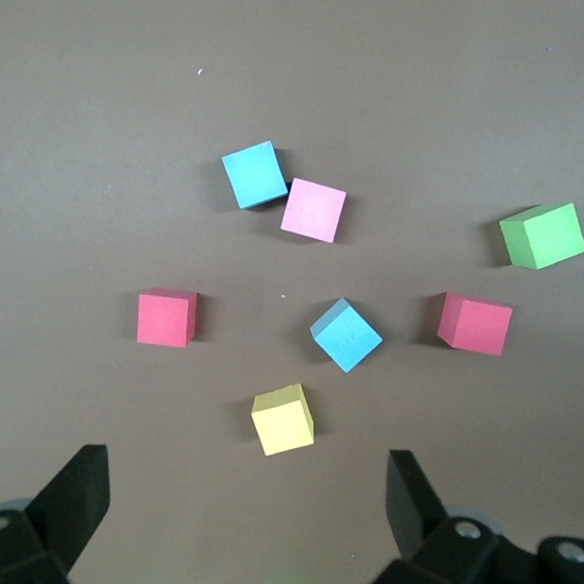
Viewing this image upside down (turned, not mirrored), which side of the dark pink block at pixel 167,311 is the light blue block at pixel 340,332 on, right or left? left
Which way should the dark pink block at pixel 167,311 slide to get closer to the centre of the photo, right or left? right
